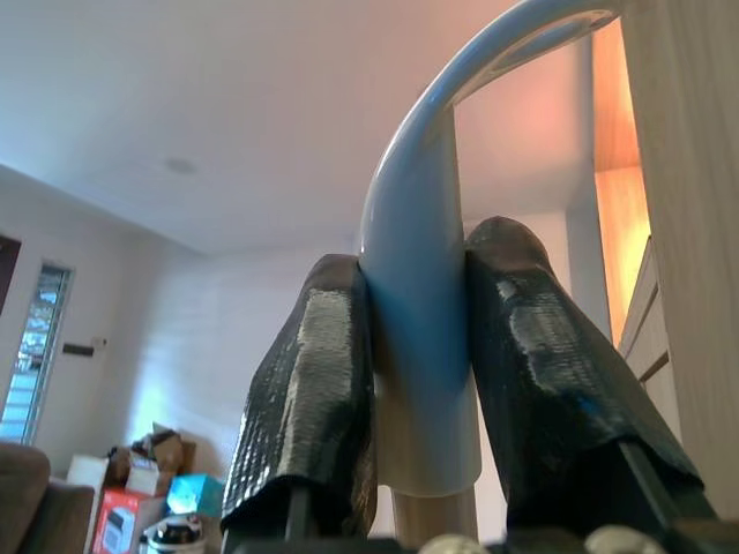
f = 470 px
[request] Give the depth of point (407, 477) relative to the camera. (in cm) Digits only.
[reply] 9.3
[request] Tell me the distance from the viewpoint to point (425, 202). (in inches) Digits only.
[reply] 3.2
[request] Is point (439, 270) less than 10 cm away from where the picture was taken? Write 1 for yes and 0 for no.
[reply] 1
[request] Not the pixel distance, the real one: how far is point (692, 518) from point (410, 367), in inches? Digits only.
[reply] 2.1
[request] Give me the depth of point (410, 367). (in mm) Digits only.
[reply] 86
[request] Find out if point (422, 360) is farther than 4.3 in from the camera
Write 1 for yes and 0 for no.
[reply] 0
